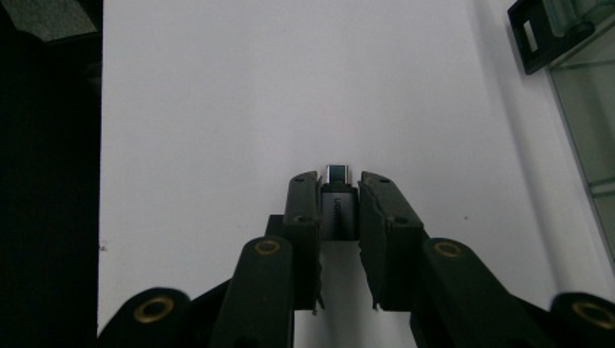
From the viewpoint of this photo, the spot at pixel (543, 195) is 11.2 centimeters away.
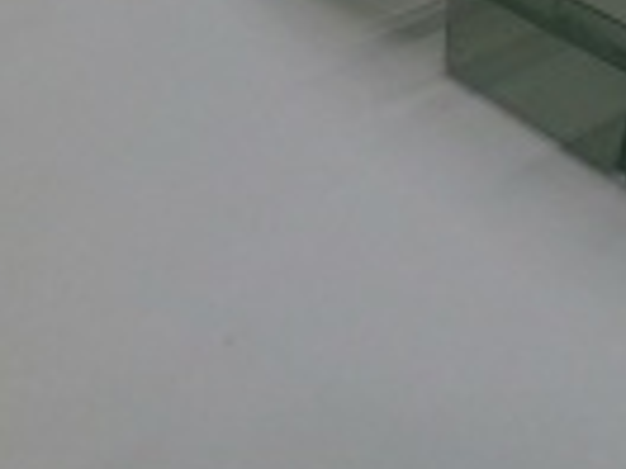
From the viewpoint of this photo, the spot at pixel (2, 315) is 22.9 centimeters away.
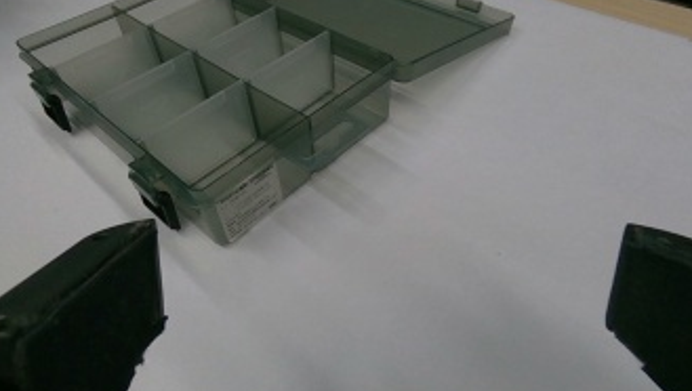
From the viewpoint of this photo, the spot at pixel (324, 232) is 22.2 centimeters away.
